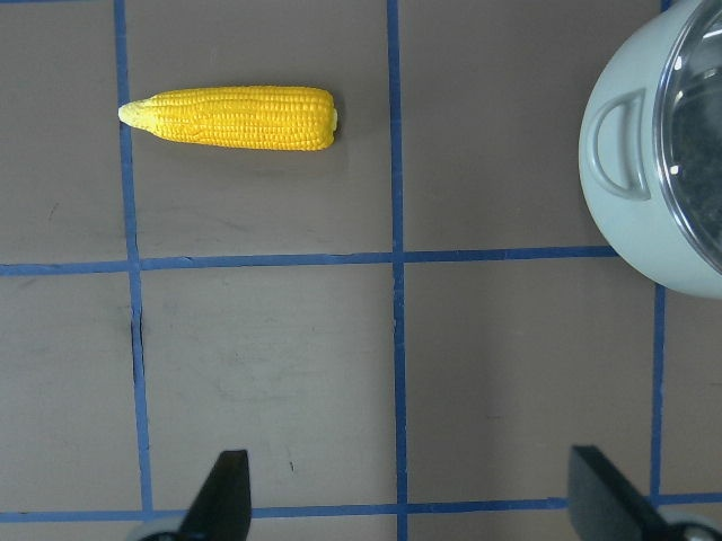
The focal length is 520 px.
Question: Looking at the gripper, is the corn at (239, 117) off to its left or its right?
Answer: left

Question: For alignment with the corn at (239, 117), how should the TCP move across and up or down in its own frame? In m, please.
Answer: left 0.113 metres, up 0.154 metres

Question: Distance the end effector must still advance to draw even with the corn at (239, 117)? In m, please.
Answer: 0.277 metres

